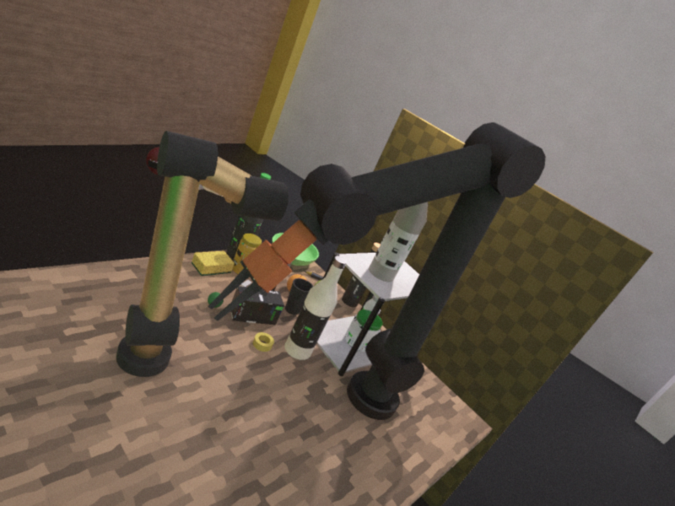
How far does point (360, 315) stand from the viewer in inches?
51.97

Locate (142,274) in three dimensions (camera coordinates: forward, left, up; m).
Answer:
(1.254, 0.532, -0.059)

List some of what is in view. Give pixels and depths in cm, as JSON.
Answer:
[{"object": "box", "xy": [258, 308], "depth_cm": 124.4}, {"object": "cup", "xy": [298, 295], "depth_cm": 133.0}, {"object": "bottle", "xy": [398, 242], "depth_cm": 115.4}]

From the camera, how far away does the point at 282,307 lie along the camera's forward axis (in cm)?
126.8

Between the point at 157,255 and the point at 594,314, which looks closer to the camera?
the point at 157,255

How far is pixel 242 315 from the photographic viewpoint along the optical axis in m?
1.241

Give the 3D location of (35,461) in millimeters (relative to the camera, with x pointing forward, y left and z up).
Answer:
(754, 495, -342)

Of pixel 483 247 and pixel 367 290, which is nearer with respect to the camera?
pixel 483 247

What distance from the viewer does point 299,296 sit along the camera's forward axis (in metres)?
1.331

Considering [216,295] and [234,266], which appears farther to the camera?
[234,266]

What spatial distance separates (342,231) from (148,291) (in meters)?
0.418

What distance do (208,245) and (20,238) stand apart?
0.930 metres

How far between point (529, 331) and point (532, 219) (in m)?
0.360

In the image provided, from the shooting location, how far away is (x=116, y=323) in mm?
1072

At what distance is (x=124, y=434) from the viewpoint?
2.798 feet

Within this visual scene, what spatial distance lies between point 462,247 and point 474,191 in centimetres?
11.8

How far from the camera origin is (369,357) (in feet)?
3.746

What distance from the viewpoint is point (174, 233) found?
2.910 feet
